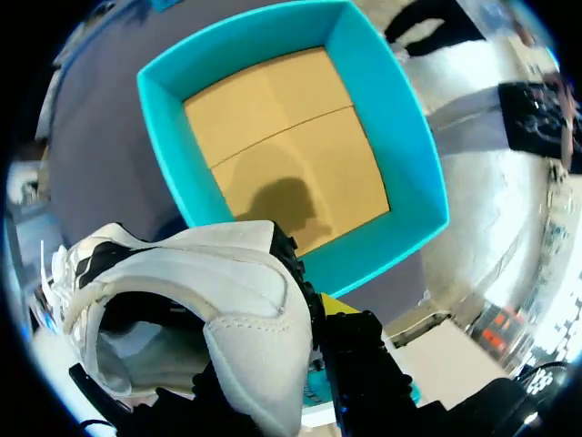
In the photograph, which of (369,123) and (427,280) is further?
(427,280)

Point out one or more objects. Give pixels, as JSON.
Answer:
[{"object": "white shoe", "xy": [182, 290]}]

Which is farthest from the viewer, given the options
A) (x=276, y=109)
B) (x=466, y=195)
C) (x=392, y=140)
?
(x=466, y=195)

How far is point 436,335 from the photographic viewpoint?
147.1 centimetres

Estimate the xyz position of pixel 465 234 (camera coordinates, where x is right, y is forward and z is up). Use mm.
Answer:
(1647, 1441, -108)

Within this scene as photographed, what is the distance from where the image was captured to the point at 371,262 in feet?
0.776

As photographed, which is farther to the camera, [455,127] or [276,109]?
[455,127]

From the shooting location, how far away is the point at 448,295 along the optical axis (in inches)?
64.42

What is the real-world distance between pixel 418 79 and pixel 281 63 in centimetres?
149.9

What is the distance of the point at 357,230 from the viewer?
1.100 feet

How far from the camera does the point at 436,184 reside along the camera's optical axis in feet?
0.698

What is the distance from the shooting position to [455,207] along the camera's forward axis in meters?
1.327

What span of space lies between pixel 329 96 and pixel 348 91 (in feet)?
0.120

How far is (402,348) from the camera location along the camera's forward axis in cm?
152.3

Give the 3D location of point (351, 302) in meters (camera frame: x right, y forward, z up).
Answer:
(0.109, 0.402, -0.179)

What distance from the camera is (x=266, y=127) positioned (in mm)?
280

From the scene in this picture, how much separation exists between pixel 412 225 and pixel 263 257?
253mm

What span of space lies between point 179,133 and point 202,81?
105 mm
